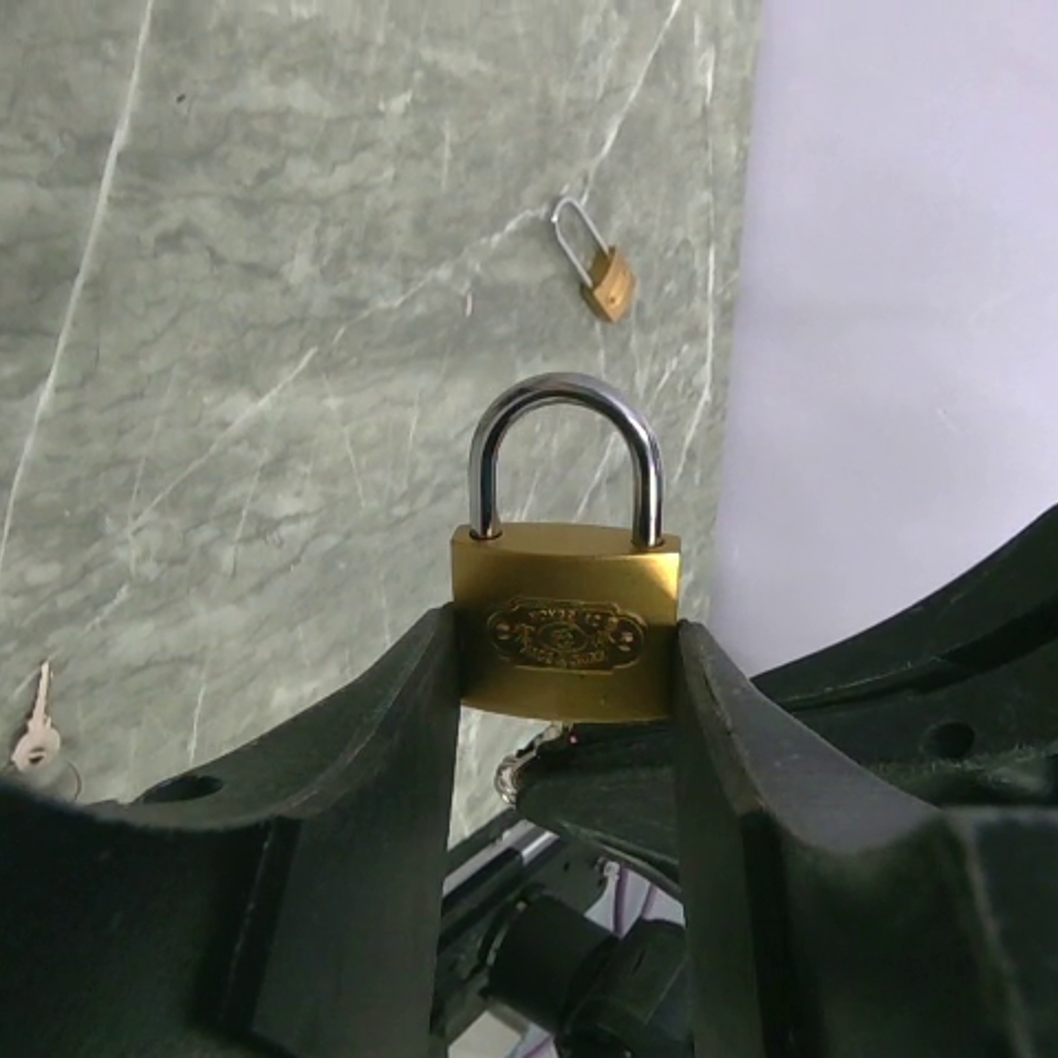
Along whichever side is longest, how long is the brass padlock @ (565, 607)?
56 millimeters
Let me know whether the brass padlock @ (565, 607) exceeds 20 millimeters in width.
yep
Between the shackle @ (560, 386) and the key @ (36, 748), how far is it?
238 millimeters
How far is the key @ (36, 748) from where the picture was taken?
267 millimeters
